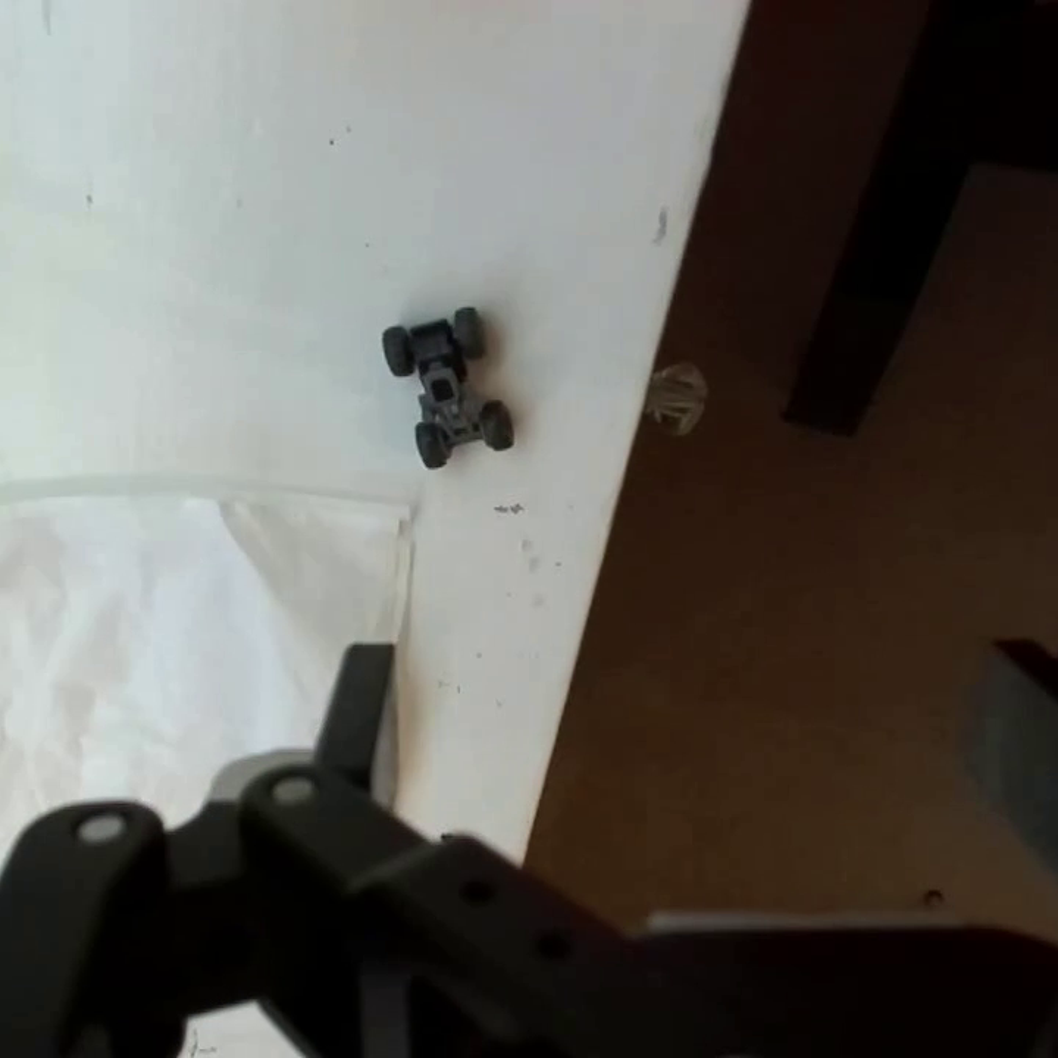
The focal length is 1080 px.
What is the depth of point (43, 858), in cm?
10.3
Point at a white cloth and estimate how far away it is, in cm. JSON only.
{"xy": [21, 659], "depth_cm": 31.7}
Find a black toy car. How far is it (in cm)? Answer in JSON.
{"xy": [432, 347], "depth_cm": 27.1}
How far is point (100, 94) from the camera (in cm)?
26.1
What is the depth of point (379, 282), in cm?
27.4
